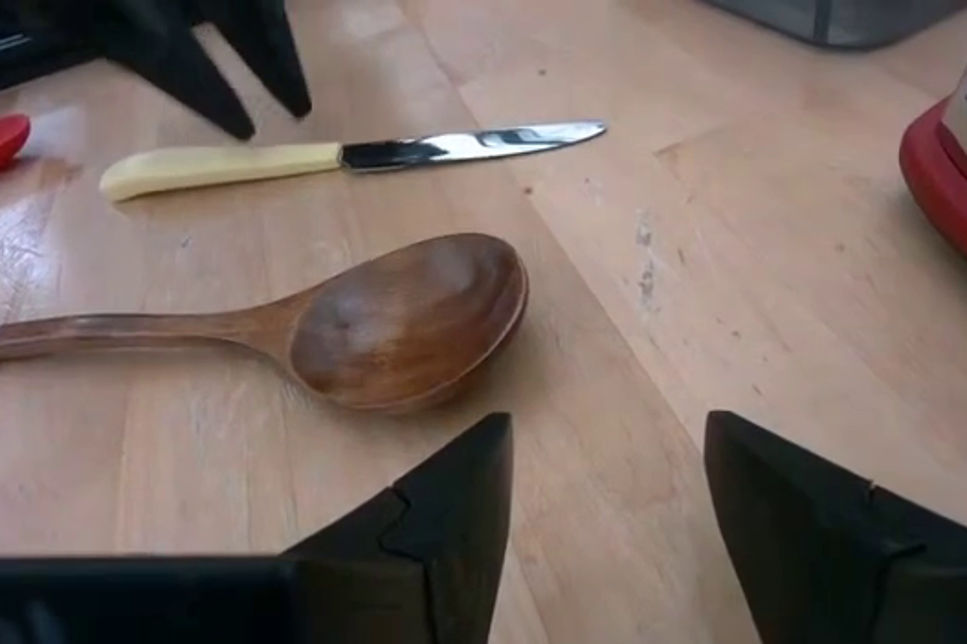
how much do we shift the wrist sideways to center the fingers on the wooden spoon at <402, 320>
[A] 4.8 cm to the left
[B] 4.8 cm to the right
A
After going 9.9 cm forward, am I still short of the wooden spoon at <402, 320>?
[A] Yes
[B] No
B
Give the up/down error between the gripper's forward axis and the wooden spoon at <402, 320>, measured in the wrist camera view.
0.6 cm up
